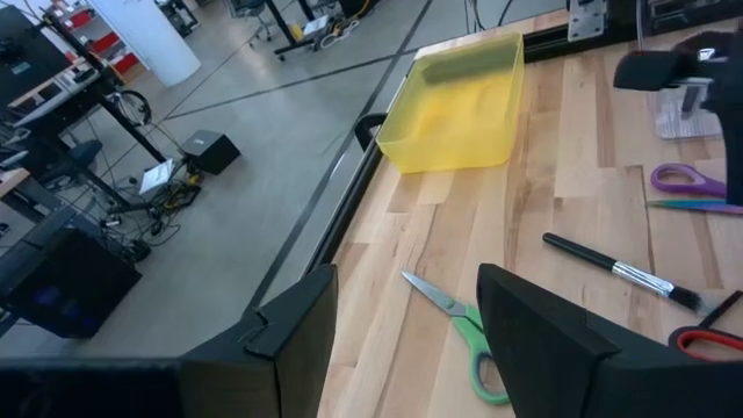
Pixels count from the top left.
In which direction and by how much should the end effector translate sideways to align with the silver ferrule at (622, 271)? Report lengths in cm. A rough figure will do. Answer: 21 cm to the right
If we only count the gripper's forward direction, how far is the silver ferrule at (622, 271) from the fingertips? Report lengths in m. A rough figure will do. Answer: about 0.20 m
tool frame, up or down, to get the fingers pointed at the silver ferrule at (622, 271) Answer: down
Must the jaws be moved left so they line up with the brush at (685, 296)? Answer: no
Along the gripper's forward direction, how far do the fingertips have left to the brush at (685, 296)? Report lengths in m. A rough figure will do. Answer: about 0.16 m
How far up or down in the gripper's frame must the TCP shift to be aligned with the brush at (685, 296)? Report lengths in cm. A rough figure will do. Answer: 11 cm down
